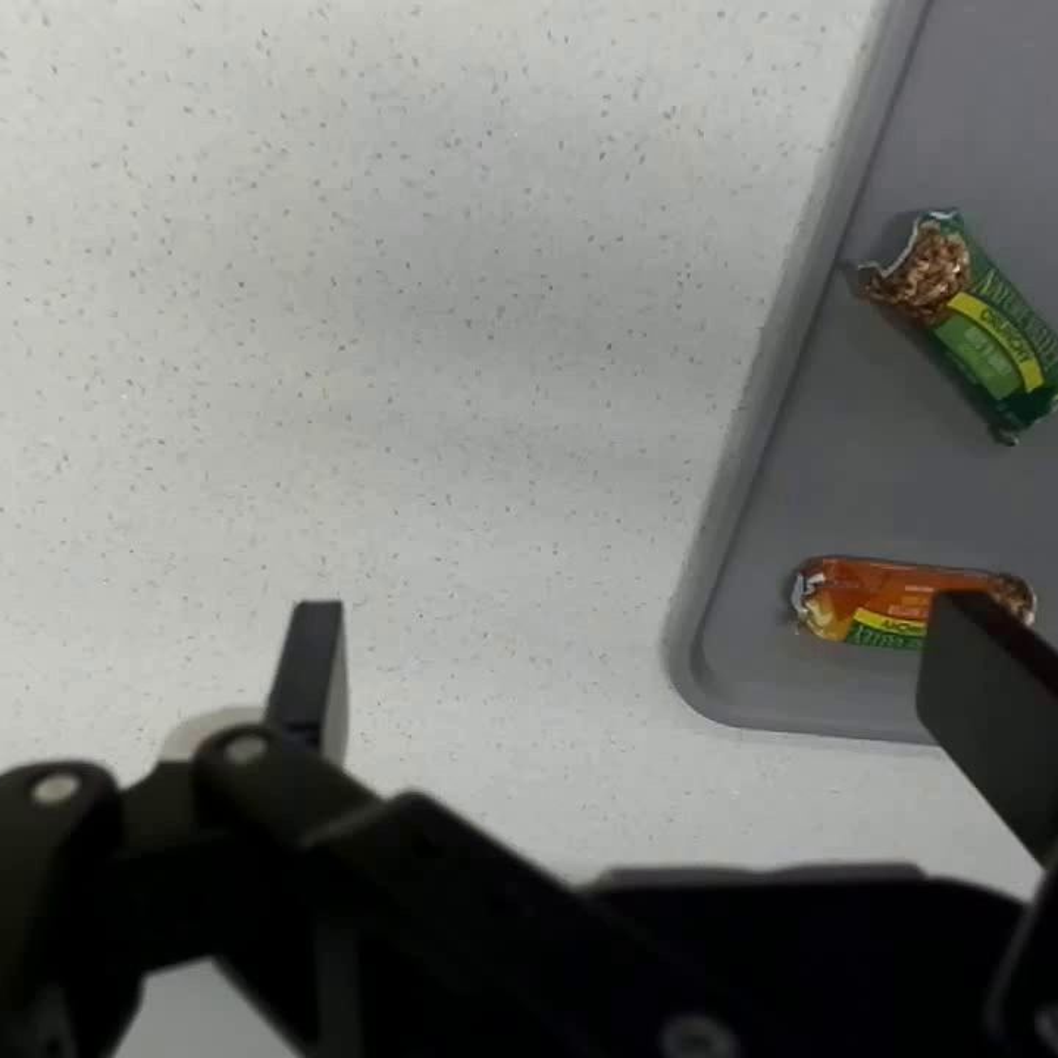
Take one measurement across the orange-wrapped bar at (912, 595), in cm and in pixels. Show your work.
True span ≈ 4.5 cm
Edges: (907, 650), (916, 563)
Apparent span = √((916 - 907)² + (650 - 563)²) = 87 px
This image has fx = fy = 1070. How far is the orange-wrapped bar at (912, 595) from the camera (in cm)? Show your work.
Depth = focal length · true span / apparent span = 1070 · 4.5 / 87 = 55.3 cm
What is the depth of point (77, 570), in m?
0.532
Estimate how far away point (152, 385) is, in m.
0.483
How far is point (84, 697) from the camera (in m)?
0.574
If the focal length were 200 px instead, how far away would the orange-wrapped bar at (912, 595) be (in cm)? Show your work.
Depth = focal length · true span / apparent span = 200 · 4.5 / 87 = 10.3 cm
